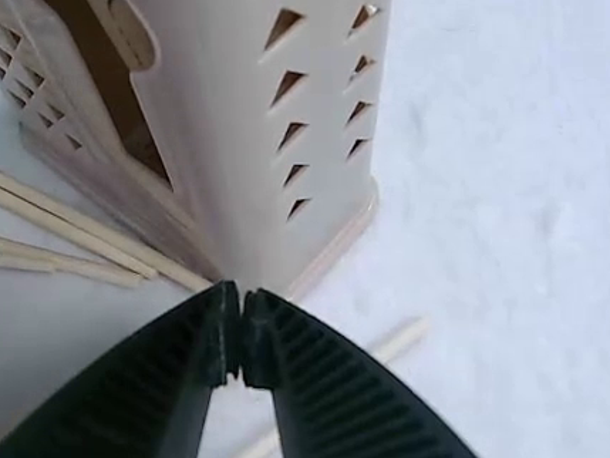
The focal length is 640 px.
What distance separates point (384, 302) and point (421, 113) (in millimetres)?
86

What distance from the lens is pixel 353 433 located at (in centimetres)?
9.5

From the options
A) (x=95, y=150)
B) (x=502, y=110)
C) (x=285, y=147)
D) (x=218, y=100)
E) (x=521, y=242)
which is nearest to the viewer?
(x=218, y=100)

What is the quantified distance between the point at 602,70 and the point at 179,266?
0.618 ft

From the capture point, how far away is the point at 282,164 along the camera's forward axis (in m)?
0.15

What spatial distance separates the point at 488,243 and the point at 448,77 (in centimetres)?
8.1

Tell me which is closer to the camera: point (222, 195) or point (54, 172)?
point (222, 195)

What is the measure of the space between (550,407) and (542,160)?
9.4cm

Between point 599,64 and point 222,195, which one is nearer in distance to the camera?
point 222,195

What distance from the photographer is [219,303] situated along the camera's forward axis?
13.2cm

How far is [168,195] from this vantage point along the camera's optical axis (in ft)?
0.58

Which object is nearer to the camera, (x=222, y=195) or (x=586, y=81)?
(x=222, y=195)

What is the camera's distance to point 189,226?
0.19 meters

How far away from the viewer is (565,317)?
212 millimetres

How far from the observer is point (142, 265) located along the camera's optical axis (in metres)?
0.23

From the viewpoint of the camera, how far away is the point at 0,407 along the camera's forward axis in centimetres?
20.3

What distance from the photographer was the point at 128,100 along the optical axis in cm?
15.5

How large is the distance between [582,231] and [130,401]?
0.597 ft

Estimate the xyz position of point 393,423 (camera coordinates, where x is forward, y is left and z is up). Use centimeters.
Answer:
(9.6, -1.3, -2.9)

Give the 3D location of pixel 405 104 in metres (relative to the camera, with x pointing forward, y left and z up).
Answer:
(0.263, -0.041, 0.051)

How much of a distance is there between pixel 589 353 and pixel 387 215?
7.9 cm

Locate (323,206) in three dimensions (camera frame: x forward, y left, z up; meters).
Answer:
(0.192, -0.006, 0.007)

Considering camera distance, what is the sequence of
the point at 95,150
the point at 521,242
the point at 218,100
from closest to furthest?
the point at 218,100
the point at 95,150
the point at 521,242
